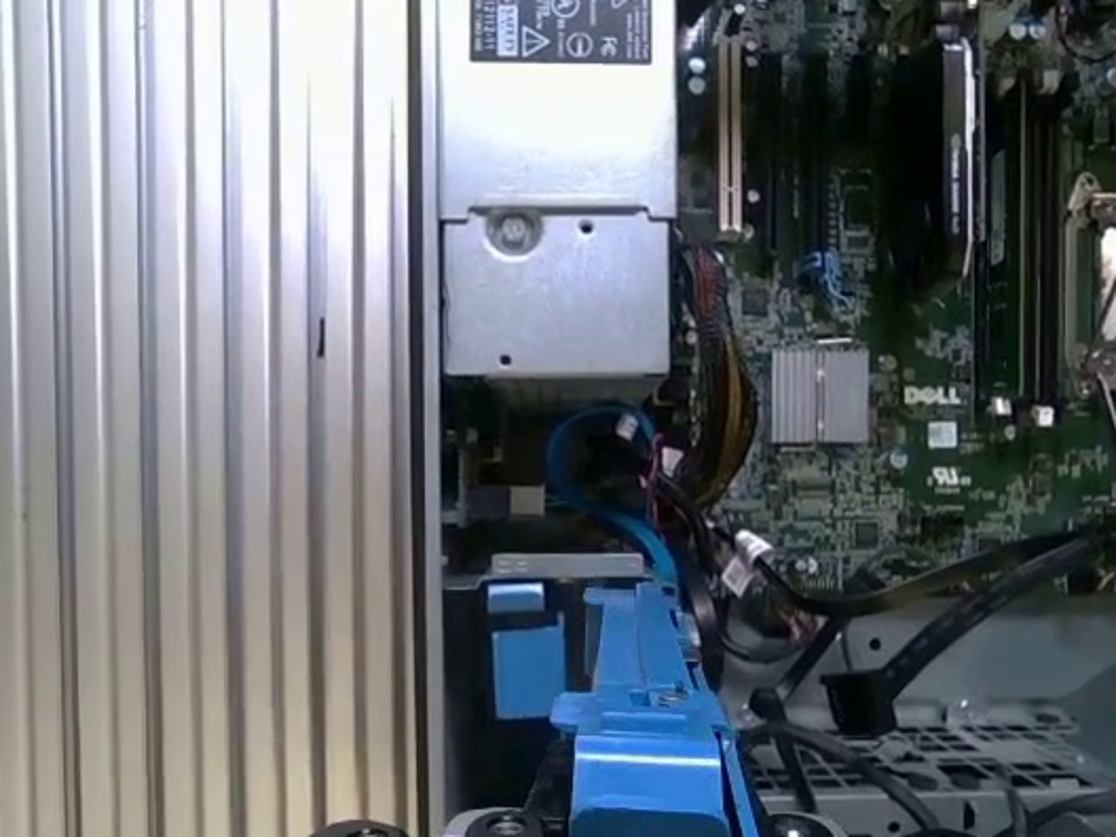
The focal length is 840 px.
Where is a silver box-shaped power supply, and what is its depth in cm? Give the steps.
Position in the image: (556, 98)
Edge pixels: (440, 197), (675, 197)
Size in the image = 675 - 440 = 235 px
Actual size: about 6.4 cm
Distance = focal length * actual size / size in the image = 840 * 6.4 / 235 = 22.9 cm
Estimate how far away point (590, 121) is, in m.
0.227
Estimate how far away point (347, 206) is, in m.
0.391
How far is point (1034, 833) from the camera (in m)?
0.279
